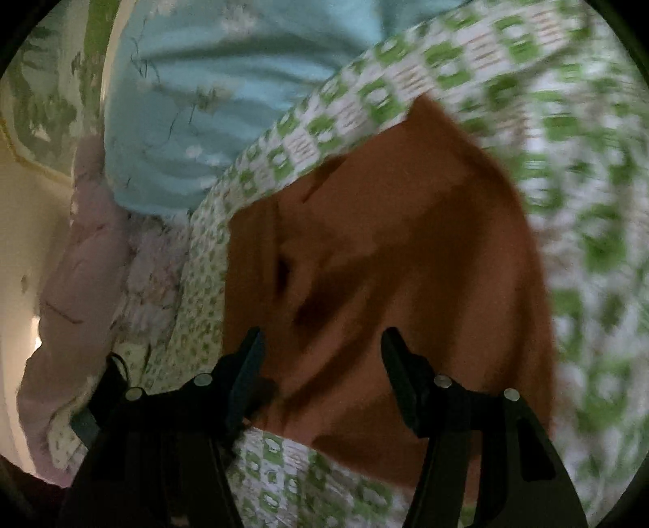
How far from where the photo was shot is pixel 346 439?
175 mm

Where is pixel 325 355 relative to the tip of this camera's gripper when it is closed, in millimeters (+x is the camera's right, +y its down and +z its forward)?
(1, 36, 77)

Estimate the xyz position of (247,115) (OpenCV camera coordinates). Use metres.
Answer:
(-0.109, -0.223, 0.301)

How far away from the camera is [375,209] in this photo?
0.20 metres

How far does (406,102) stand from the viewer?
0.639 ft

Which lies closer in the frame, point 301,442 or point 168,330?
point 301,442

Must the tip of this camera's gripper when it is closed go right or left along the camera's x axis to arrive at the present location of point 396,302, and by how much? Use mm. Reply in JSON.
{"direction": "right", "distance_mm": 52}

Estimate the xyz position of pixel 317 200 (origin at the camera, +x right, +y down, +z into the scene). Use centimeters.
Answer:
(-0.5, -6.7, 24.0)

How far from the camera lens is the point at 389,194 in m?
0.18

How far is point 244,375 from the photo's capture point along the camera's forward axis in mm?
86

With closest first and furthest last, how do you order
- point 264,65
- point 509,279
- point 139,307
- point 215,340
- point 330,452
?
point 509,279, point 330,452, point 264,65, point 215,340, point 139,307

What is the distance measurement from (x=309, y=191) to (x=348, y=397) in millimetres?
205

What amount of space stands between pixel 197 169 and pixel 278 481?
0.55 meters

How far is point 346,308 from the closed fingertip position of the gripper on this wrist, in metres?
0.08

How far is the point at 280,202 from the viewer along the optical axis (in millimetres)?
294

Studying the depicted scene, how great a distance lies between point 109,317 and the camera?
22.88 inches

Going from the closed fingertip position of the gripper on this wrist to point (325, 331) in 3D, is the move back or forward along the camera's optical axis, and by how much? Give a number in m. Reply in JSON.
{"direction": "forward", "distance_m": 0.082}

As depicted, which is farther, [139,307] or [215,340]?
[139,307]

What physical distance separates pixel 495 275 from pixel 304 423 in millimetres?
210

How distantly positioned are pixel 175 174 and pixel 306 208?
38.2 centimetres

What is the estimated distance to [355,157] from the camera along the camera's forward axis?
207 mm

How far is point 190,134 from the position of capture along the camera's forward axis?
0.33 meters

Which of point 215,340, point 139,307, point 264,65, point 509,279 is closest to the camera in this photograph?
point 509,279

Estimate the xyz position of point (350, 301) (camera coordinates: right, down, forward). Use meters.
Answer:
(0.023, 0.026, 0.205)

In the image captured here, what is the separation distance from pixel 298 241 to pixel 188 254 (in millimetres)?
506

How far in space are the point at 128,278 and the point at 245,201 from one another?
0.57 m

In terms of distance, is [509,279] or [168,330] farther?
[168,330]
